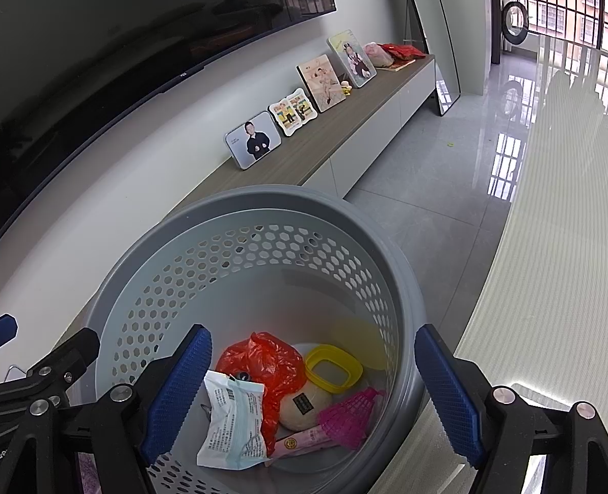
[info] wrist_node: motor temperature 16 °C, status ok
In this picture, how far from the camera is the floor at pixel (439, 173) in cm? 127.0 cm
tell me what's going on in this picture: a gripper's fingers reach over a round basket holding a few small items, in a tiled room with a tv on the wall and a long low cabinet.
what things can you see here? a grey basket with a red bag, a white packet, a yellow plastic thing and some pink items, plus a tv, framed pictures, a low cabinet and a standing mirror.
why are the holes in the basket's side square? they aren't, they look hexagonal
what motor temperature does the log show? 16 °c
